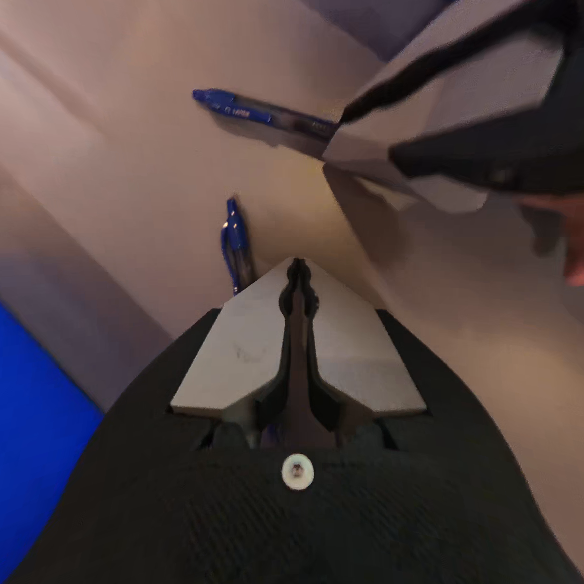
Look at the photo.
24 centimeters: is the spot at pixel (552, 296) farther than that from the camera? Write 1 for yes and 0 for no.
0
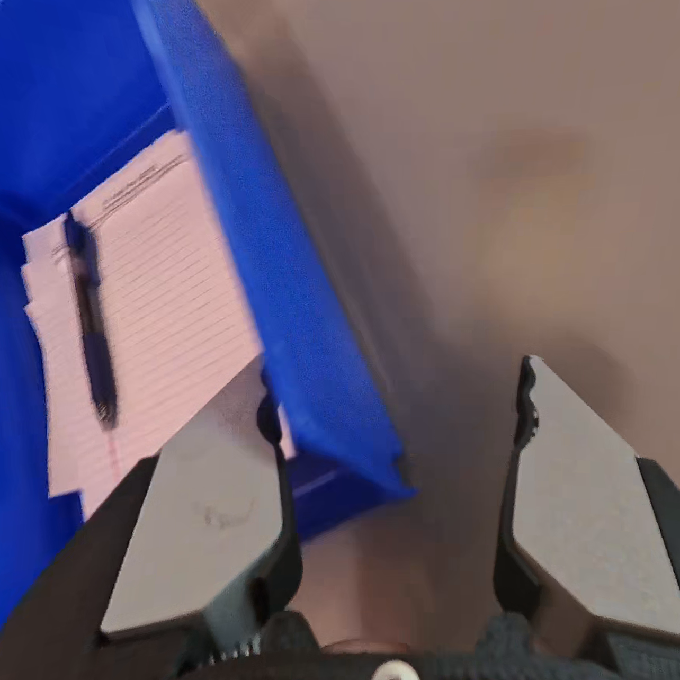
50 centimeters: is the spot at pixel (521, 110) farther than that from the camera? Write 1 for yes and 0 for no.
0
